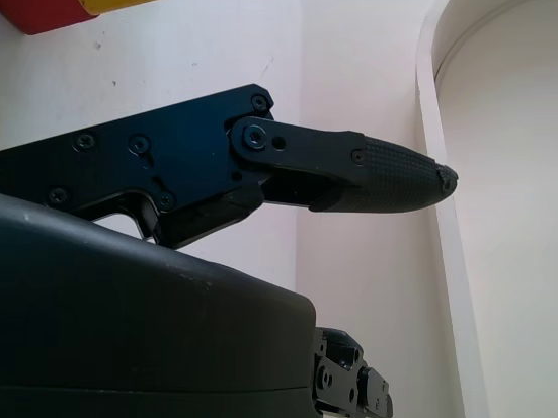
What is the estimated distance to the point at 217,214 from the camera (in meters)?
0.09

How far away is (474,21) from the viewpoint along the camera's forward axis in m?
0.97

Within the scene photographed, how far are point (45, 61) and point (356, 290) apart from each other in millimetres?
601

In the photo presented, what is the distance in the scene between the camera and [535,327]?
0.68 m

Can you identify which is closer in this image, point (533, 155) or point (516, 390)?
point (516, 390)

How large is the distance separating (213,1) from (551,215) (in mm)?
718

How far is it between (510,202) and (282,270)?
498mm

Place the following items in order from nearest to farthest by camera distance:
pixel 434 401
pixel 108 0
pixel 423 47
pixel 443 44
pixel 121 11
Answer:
pixel 108 0 < pixel 121 11 < pixel 434 401 < pixel 423 47 < pixel 443 44

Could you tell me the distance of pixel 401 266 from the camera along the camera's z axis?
706 mm

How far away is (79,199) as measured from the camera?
0.248ft

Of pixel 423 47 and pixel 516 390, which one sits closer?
pixel 516 390

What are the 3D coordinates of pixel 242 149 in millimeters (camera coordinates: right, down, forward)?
(-8, -13, 90)

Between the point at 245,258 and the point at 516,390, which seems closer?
the point at 245,258

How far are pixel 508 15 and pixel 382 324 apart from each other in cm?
84.7

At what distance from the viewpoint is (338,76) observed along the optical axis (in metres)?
0.90

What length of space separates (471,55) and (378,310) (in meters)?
0.68

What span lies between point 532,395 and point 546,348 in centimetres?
8.0

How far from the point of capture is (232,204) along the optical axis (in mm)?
90

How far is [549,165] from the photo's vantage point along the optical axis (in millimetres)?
799

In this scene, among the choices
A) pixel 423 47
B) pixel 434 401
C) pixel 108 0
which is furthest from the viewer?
pixel 423 47

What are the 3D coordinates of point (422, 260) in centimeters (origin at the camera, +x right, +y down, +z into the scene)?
(25.5, 9.1, 70.2)

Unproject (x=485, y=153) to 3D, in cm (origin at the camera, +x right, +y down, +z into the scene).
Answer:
(44.7, -12.0, 85.0)

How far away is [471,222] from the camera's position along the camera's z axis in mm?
792
